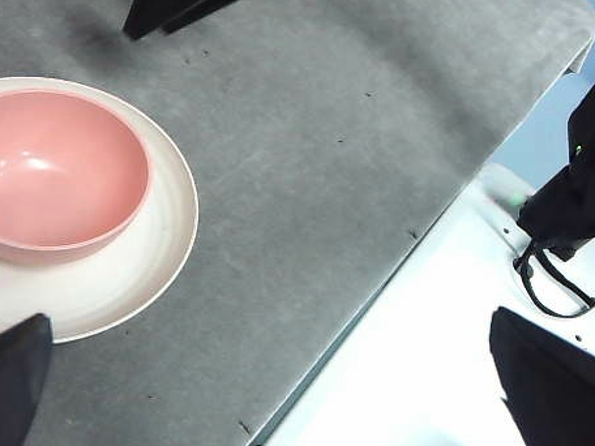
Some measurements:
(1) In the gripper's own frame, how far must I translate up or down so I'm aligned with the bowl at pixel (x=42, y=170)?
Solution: down 6.4 centimeters
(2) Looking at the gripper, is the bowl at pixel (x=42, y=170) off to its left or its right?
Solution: left
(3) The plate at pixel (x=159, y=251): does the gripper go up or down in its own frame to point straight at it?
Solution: down
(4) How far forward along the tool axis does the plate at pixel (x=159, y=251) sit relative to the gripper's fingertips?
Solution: about 25.5 centimeters
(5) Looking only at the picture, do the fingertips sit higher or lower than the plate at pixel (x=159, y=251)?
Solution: lower
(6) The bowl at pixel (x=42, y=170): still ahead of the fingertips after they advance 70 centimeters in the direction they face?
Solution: no
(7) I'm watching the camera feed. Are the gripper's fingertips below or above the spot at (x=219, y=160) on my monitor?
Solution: below
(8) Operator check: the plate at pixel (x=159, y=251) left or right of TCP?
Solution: left
